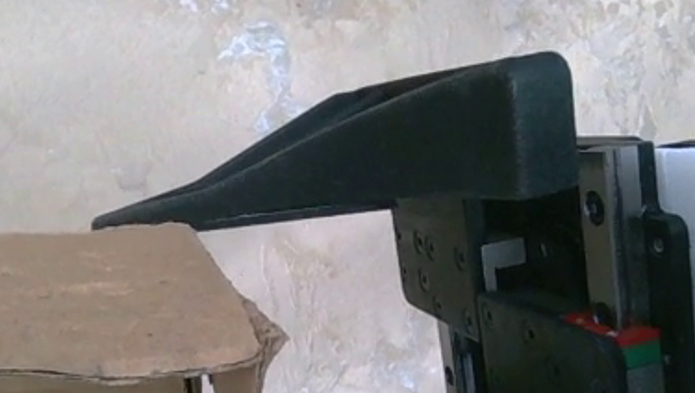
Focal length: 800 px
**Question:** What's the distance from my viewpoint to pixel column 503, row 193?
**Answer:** It's 13.1 cm away.

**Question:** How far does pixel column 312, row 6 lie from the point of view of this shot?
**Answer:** Estimated at 38.6 cm.

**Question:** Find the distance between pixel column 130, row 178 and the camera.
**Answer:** The depth is 34.1 cm.

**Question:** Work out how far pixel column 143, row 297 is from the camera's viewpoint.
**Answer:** Roughly 14.1 cm.

